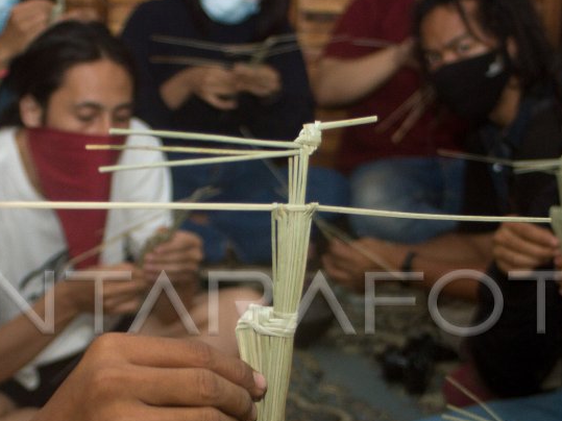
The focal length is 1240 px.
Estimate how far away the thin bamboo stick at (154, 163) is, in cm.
141.5
